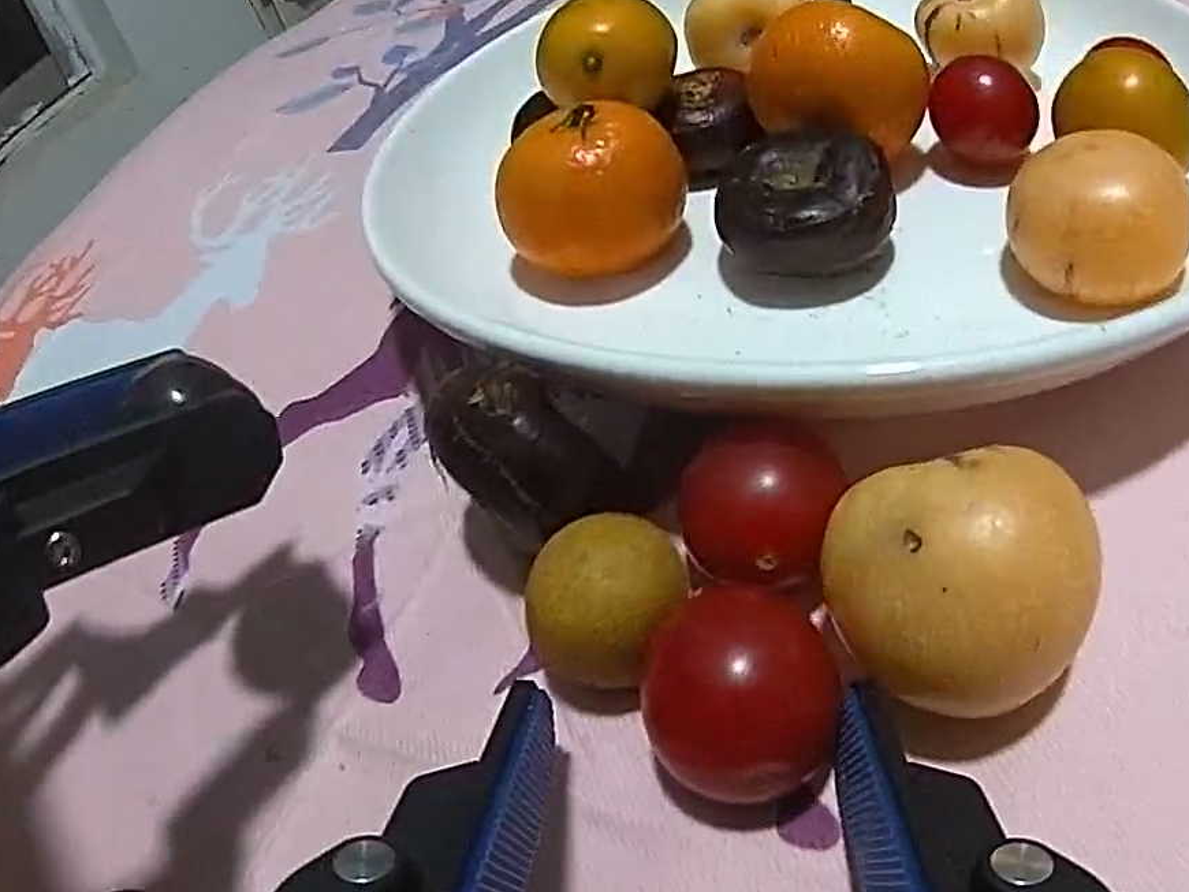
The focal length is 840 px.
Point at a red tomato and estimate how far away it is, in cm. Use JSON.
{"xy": [741, 691], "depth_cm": 11.1}
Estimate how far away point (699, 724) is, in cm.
11.2
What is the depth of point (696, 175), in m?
0.217
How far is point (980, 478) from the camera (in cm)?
10.9
